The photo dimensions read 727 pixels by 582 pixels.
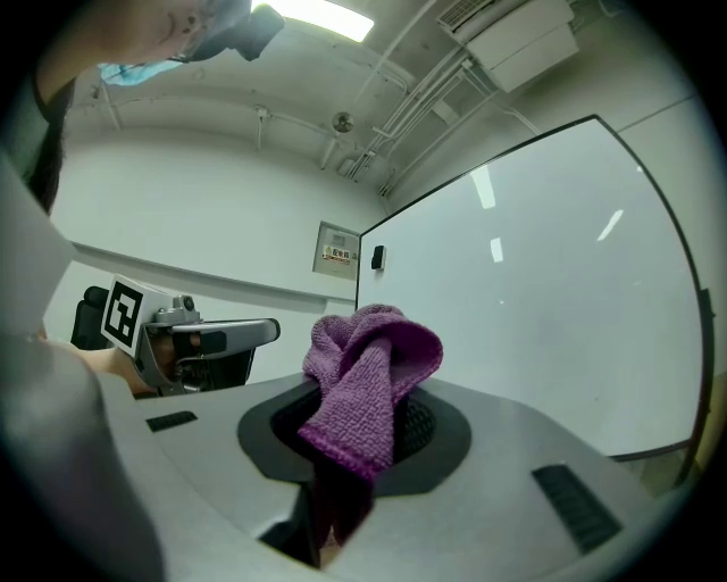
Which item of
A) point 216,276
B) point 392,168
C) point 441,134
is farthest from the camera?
point 392,168

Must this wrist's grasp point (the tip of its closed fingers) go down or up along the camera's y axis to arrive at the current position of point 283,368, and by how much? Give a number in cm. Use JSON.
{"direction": "down", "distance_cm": 68.7}

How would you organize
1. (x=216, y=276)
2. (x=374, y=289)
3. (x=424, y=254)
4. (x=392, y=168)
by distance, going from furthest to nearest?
(x=392, y=168) → (x=216, y=276) → (x=374, y=289) → (x=424, y=254)

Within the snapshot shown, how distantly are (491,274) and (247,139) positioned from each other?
2.625m

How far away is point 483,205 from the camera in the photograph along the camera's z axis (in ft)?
1.514

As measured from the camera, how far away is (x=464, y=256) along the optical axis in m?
0.493

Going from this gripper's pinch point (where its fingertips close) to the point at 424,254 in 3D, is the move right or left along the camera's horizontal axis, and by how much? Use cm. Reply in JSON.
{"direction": "right", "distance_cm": 24.2}

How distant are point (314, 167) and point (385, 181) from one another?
3.125ft

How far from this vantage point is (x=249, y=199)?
1.361 m

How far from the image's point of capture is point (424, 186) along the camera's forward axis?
1693 millimetres

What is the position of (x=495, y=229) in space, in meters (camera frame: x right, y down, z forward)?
(0.398, -0.162, 0.422)

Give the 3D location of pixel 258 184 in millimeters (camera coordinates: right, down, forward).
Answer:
(-1036, -990, 1429)

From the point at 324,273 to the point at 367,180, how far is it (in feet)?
4.802

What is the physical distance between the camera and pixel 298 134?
1526mm

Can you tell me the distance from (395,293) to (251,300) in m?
1.270

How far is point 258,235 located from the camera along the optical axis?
1348 mm

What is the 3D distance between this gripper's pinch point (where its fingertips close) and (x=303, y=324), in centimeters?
154.4

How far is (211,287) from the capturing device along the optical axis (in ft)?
3.828

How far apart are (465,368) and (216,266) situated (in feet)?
5.428

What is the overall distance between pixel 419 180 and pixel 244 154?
2004mm

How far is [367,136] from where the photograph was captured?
1666 millimetres

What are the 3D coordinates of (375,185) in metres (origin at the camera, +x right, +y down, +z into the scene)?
(0.190, -1.368, 2.213)

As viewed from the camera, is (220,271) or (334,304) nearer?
(220,271)

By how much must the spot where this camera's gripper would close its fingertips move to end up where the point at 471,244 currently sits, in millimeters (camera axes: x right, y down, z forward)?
(351, -174, 371)

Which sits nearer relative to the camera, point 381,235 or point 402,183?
point 381,235

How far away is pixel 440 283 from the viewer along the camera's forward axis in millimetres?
543

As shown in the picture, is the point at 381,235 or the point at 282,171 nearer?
the point at 381,235
